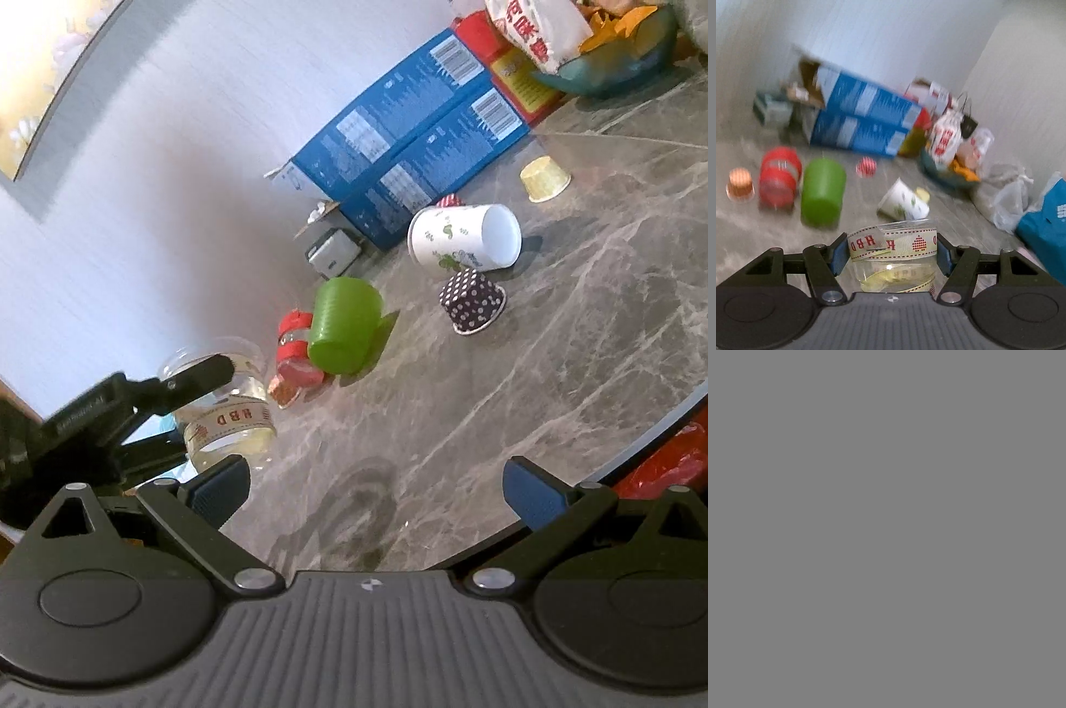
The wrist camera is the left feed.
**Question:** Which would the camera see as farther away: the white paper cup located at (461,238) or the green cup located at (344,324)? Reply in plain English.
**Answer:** That would be the green cup.

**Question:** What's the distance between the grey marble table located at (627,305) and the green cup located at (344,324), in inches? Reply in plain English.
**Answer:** I'd say 10.0 inches.

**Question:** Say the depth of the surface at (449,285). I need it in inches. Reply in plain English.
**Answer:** Looks like 11.8 inches.

